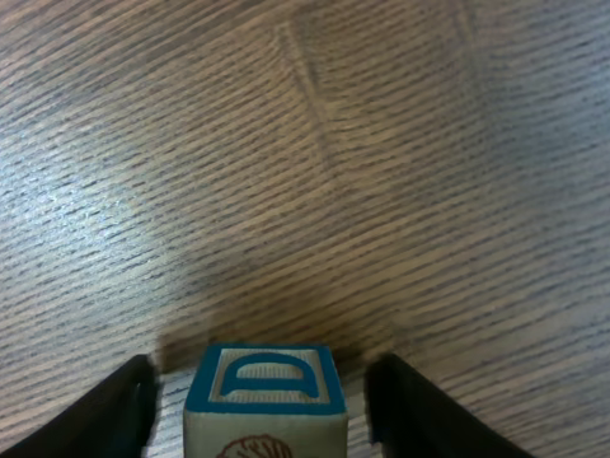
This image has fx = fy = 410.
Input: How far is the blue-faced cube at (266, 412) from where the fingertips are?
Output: 1.1 in in a straight line.
